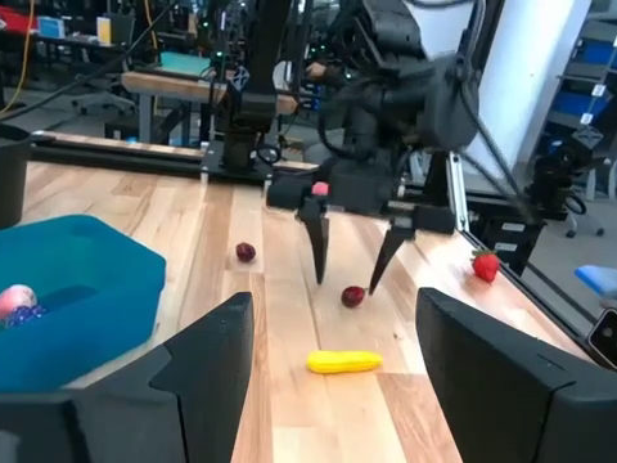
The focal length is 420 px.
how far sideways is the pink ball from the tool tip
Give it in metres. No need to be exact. Left 0.23 m
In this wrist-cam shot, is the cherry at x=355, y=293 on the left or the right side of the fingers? Right
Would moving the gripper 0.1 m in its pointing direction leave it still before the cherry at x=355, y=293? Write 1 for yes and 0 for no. 1
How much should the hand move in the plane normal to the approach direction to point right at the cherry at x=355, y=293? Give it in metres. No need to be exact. Right 0.05 m, down 0.15 m
